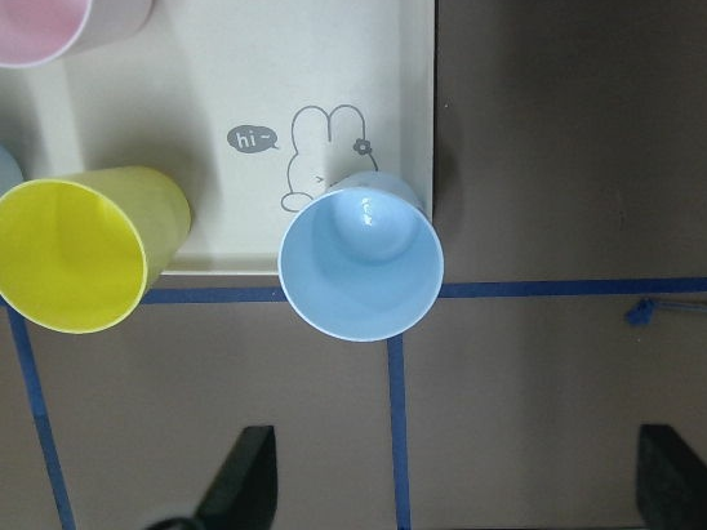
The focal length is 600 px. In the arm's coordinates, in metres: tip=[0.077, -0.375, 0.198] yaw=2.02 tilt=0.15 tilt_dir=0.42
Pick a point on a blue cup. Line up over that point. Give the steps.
Blue cup: pixel (9, 169)
Where the gripper would land: (445, 278)
Gap right in the image ≈ -0.241 m
Gap up in the image ≈ 0.045 m
Image right, in the arm's axes = (cos(yaw), sin(yaw)) = (cos(2.02), sin(2.02)) = (-0.434, 0.901)
Image up, in the arm's axes = (-sin(yaw), cos(yaw)) = (-0.901, -0.434)
Move = gap right · image right + gap up · image up = -0.241 · (-0.434, 0.901) + 0.045 · (-0.901, -0.434) = (0.064, -0.237) m
Goal = tip + move = (0.077, -0.375) + (0.064, -0.237) = (0.141, -0.612) m
Length of the move = √(0.064² + (-0.237)²) = 0.245 m
Lined up before moving (within 0.02 m)? 0.245 ≥ 0.02, so no
